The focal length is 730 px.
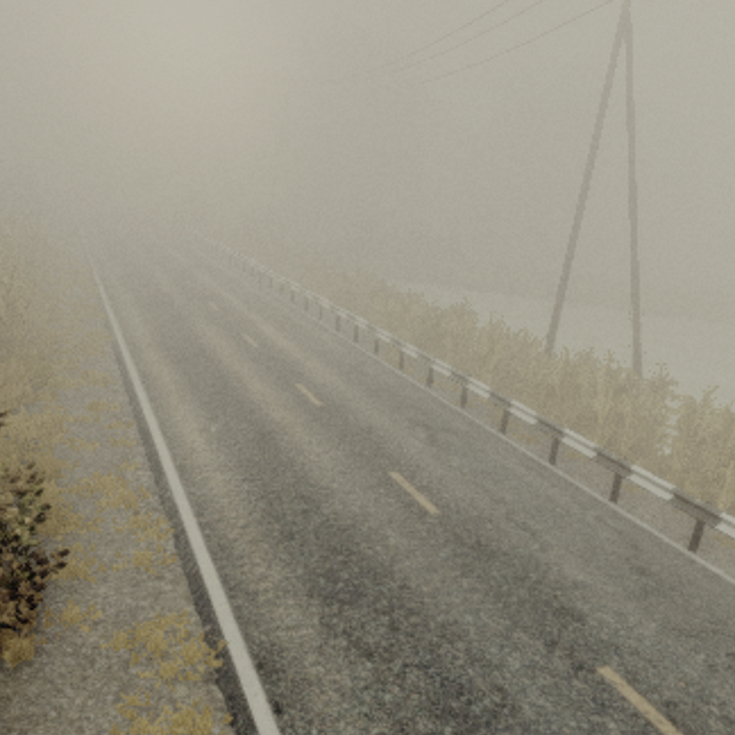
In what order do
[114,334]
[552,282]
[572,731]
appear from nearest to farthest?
[572,731] < [114,334] < [552,282]

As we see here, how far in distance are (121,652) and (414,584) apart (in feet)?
11.4

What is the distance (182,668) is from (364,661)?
1834 mm

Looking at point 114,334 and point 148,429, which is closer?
point 148,429

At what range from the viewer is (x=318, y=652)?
7203mm

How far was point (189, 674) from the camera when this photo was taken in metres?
6.78

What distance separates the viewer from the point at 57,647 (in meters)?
7.20

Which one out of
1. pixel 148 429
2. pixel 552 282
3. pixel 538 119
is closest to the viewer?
pixel 148 429

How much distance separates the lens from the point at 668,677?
23.7 ft

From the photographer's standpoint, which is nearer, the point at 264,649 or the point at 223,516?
the point at 264,649

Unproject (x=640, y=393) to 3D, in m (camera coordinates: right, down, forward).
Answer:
(6.95, 0.74, 18.32)

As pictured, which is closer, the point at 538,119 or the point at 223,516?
the point at 223,516

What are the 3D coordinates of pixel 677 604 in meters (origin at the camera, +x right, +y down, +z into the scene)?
(4.06, 3.10, 8.94)

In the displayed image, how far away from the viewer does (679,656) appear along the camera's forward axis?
7653 millimetres

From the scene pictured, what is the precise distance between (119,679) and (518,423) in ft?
41.8
